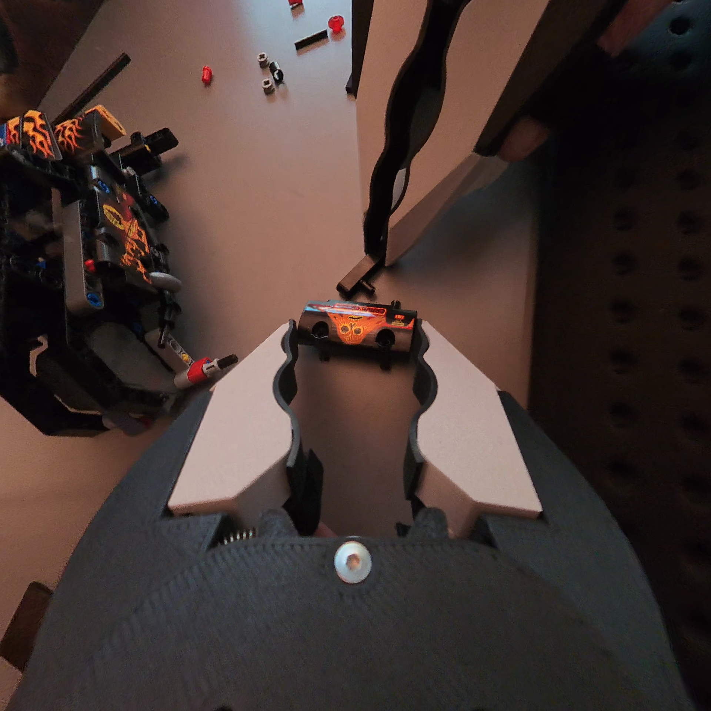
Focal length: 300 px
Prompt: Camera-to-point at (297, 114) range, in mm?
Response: In this image, the depth of the point at (297, 114) is roughly 195mm.

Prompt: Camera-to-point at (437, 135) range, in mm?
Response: In this image, the depth of the point at (437, 135) is roughly 110mm.

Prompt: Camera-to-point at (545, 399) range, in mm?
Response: In this image, the depth of the point at (545, 399) is roughly 129mm.

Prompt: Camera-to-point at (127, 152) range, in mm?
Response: In this image, the depth of the point at (127, 152) is roughly 182mm.

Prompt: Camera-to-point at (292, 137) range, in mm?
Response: In this image, the depth of the point at (292, 137) is roughly 191mm.

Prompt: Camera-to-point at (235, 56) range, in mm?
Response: In this image, the depth of the point at (235, 56) is roughly 214mm.

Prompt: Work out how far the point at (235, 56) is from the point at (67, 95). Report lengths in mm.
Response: The real-world distance between the point at (235, 56) and the point at (67, 95) is approximately 137mm.

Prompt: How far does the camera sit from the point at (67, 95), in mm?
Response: The range from the camera to the point at (67, 95) is 229mm.

